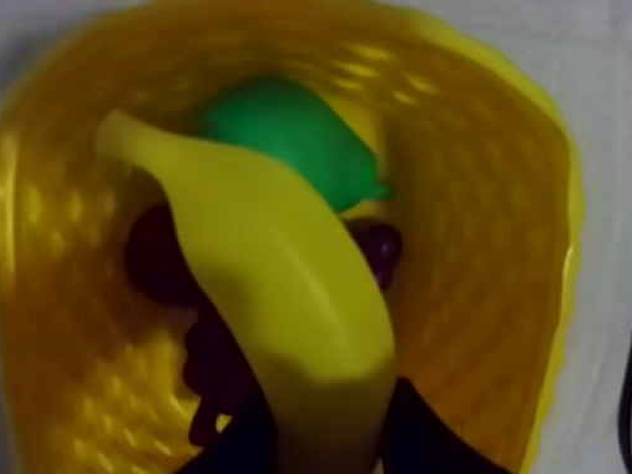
what is distance of the dark grapes located at column 160, row 252 to the camera
[m] -> 0.187 m
Where along the depth axis is the surface at column 62, row 189, counting from the camera (m)? -> 0.155 m
what is distance of the green pear located at column 293, row 131 to the camera
[m] -> 0.163 m
Say whether the surface at column 424, row 332 sits closer to the lens than the surface at column 531, row 404 does. -> No
